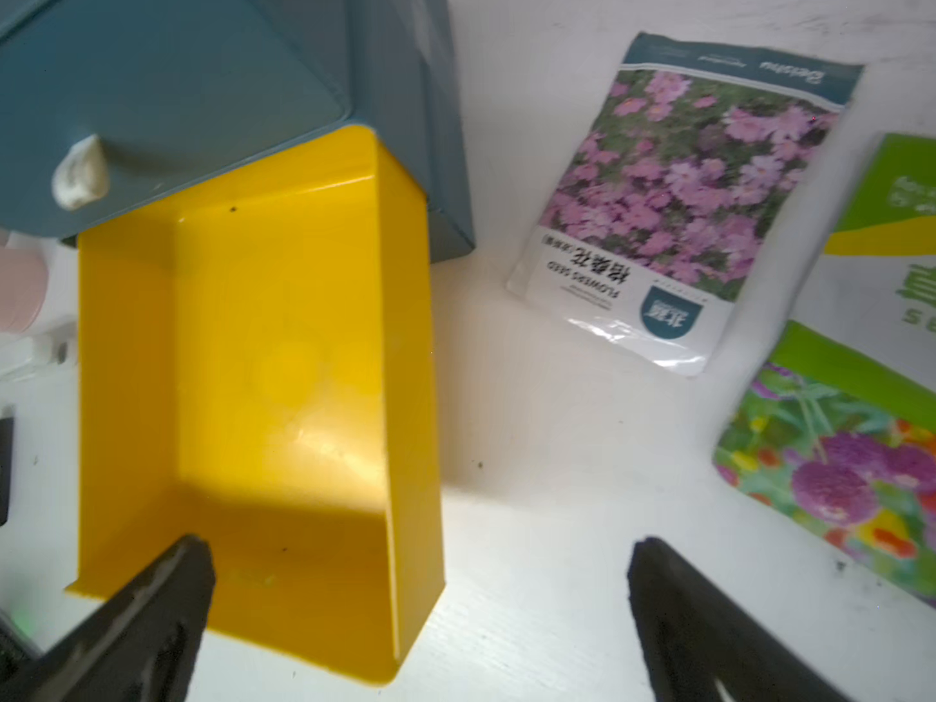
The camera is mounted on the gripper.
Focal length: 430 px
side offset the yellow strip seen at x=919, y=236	right: 22.8 cm
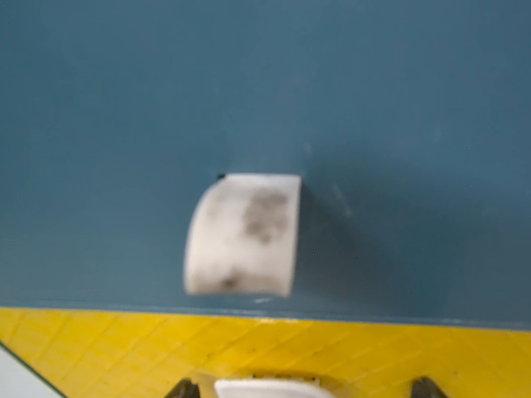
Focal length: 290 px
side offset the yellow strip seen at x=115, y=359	left: 6.2 cm
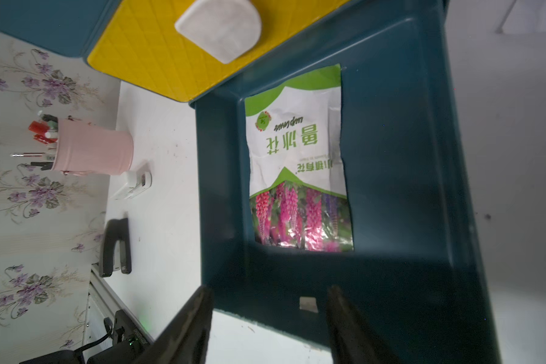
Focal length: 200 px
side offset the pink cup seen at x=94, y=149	left: 32.4 cm
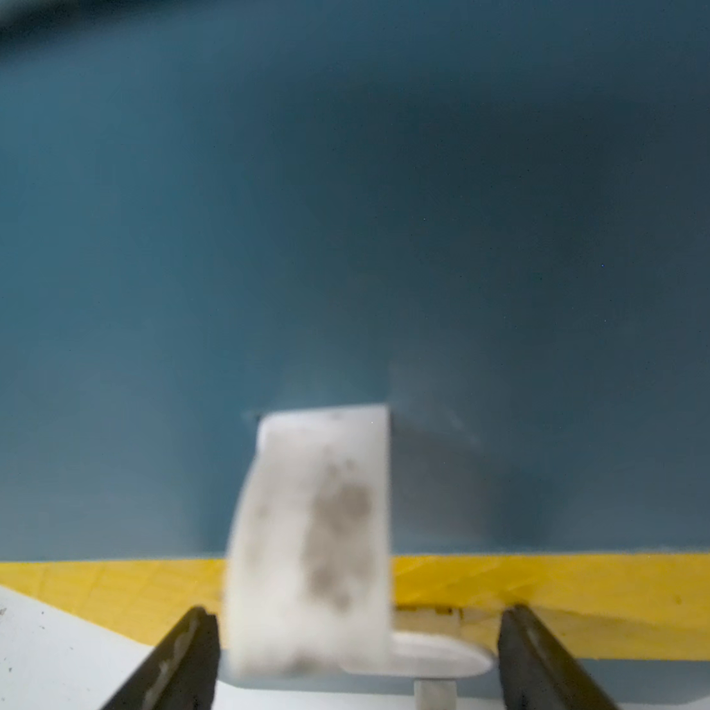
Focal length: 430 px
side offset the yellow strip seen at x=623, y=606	right: 5.4 cm
